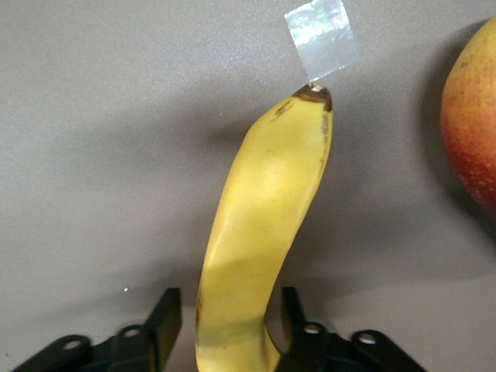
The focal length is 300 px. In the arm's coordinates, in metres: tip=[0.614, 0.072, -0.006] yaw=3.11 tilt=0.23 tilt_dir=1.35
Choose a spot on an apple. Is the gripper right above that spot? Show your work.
Apple: at (469, 92)
Where the gripper would land: (231, 302)
Gap right in the image ≈ 0.090 m
Gap up in the image ≈ 0.108 m
Image right, in the arm's axes = (cos(yaw), sin(yaw)) = (cos(3.11), sin(3.11)) = (-1.000, 0.032)
Image up, in the arm's axes = (-sin(yaw), cos(yaw)) = (-0.032, -1.000)
Move = gap right * image right + gap up * image up = 0.090 * (-1.000, 0.032) + 0.108 * (-0.032, -1.000) = (-0.093, -0.105) m
Target = tip + move = (0.614, 0.072) + (-0.093, -0.105) = (0.521, -0.033) m
Distance to move = sqrt((-0.093)^2 + (-0.105)^2) = 0.140 m
Lined up (within 0.02 m)? 0.140 >= 0.02, so no
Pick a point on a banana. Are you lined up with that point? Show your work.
Banana: at (274, 177)
Where the gripper would land: (231, 302)
Gap right in the image ≈ 0.022 m
Gap up in the image ≈ 0.079 m
Image right, in the arm's axes = (cos(yaw), sin(yaw)) = (cos(3.11), sin(3.11)) = (-1.000, 0.032)
Image up, in the arm's axes = (-sin(yaw), cos(yaw)) = (-0.032, -1.000)
Move = gap right * image right + gap up * image up = 0.022 * (-1.000, 0.032) + 0.079 * (-0.032, -1.000) = (-0.025, -0.078) m
Target = tip + move = (0.614, 0.072) + (-0.025, -0.078) = (0.589, -0.006) m
Distance to move = sqrt((-0.025)^2 + (-0.078)^2) = 0.082 m
Lined up (within 0.02 m)? 0.082 >= 0.02, so no
